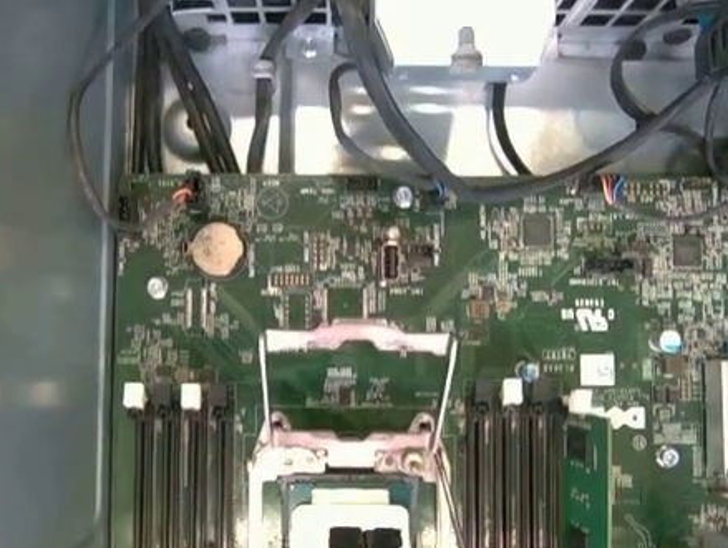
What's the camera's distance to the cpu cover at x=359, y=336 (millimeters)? 246
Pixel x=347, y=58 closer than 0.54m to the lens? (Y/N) Y
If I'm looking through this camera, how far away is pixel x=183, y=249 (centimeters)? 24.4
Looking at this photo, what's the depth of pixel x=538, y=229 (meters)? 0.259
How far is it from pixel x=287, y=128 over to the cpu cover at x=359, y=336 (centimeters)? 9.2
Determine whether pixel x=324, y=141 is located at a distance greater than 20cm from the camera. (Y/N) Y
